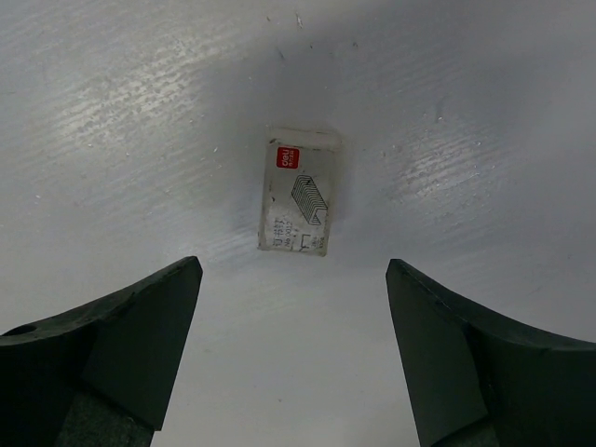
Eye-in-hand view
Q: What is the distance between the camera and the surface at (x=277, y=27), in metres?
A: 0.136 m
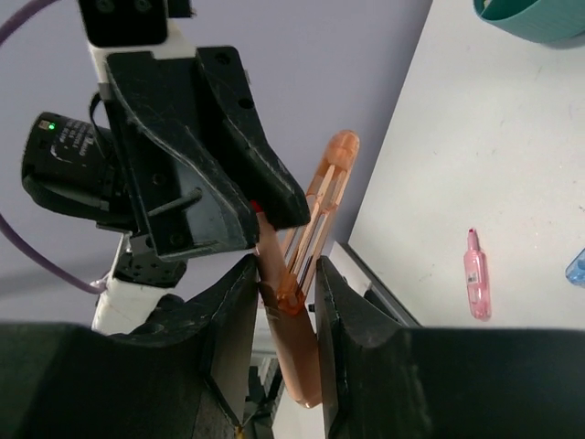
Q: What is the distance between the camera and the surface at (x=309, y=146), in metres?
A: 0.762 m
